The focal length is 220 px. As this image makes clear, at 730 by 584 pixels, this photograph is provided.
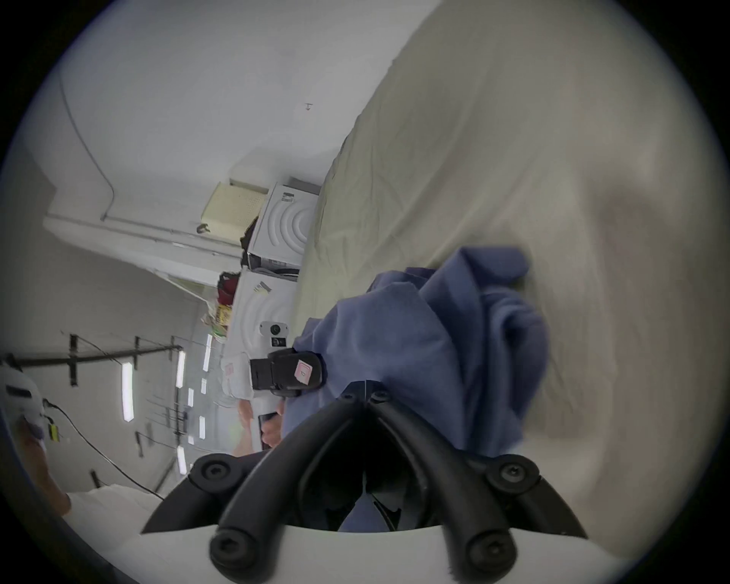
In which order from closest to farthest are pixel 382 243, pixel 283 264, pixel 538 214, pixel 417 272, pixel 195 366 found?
1. pixel 538 214
2. pixel 417 272
3. pixel 382 243
4. pixel 283 264
5. pixel 195 366

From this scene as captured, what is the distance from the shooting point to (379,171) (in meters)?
0.30

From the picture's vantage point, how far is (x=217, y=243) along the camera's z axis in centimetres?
180.5

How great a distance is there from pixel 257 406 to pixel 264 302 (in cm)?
97.5

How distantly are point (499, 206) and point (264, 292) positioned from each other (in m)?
1.21

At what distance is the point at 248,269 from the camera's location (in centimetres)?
112.9

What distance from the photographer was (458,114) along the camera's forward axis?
5.58 inches

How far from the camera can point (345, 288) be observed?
34.6cm

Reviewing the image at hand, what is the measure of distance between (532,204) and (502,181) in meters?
0.03

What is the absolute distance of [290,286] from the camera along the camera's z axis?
119.7 cm

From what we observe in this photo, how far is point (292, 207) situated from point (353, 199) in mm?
1061

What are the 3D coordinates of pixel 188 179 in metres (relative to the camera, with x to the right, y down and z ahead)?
(-1.562, -0.997, 1.312)

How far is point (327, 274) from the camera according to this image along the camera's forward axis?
1.593 ft

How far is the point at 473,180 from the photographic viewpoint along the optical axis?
12.5 centimetres

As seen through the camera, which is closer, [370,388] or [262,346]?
[370,388]

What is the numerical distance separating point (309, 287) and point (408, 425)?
0.67 meters

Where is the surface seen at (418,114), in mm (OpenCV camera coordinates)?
(70, -232, 214)

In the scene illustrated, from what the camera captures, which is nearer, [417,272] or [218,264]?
[417,272]

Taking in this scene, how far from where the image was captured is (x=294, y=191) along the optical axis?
4.356ft

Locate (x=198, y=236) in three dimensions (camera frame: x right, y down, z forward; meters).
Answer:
(-1.700, -0.568, 1.731)

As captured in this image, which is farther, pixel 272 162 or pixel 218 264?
pixel 218 264

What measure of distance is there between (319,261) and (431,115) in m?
0.49

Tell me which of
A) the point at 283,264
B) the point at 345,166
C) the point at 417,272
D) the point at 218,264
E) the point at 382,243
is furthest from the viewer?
the point at 218,264
